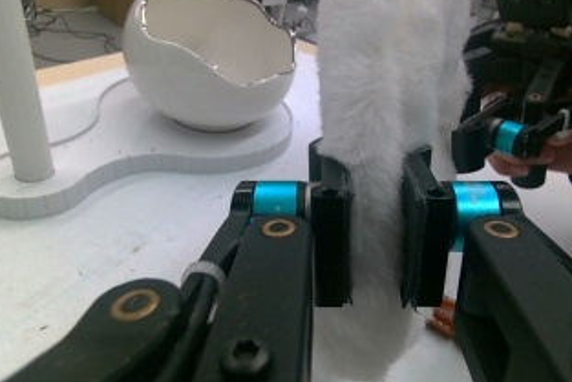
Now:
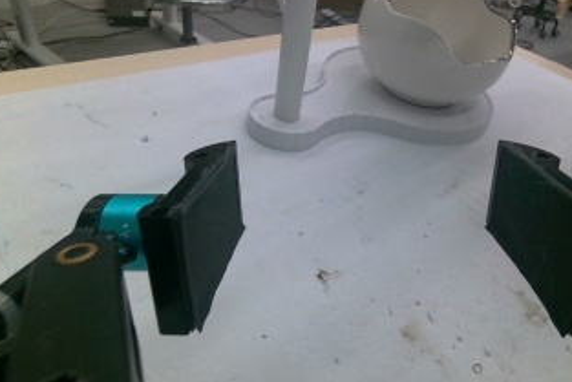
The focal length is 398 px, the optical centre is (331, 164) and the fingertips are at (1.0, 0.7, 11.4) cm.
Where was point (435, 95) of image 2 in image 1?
[226, 119]
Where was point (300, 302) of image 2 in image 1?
out of view
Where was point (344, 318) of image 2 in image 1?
out of view
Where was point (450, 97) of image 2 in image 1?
[243, 118]
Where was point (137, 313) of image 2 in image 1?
out of view
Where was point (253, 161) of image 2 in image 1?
out of view
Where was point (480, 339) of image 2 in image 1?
out of view
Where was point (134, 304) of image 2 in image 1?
out of view
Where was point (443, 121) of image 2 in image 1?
[238, 145]
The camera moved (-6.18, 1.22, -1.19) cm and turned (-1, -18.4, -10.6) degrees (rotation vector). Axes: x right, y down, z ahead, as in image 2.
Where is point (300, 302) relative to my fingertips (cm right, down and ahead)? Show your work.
In image 1: out of view, so can't triangulate
Depth ≈ 19.3 cm
Right of the camera = (x - centre x) × depth / focal length = (300 - 331) × 19.3 / 398 = -1.5 cm
Down from the camera = (y - centre y) × depth / focal length = (302 - 164) × 19.3 / 398 = 6.7 cm
From the fingertips = (right, down, depth) - fingertips = (-1.5, 6.7, 19.3) - (1.0, 0.7, 11.4) = (-2.5, 6.0, 7.9) cm
Would the fingertips close on that exact spot? no
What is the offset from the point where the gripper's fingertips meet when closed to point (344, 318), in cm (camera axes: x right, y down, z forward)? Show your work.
In image 1: out of view, so can't triangulate
Depth ≈ 19.0 cm
Right of the camera = (x - centre x) × depth / focal length = (344 - 331) × 19.0 / 398 = 0.6 cm
Down from the camera = (y - centre y) × depth / focal length = (318 - 164) × 19.0 / 398 = 7.4 cm
From the fingertips = (right, down, depth) - fingertips = (0.6, 7.4, 19.0) - (1.0, 0.7, 11.4) = (-0.4, 6.7, 7.6) cm
Would the fingertips close on that exact spot? no
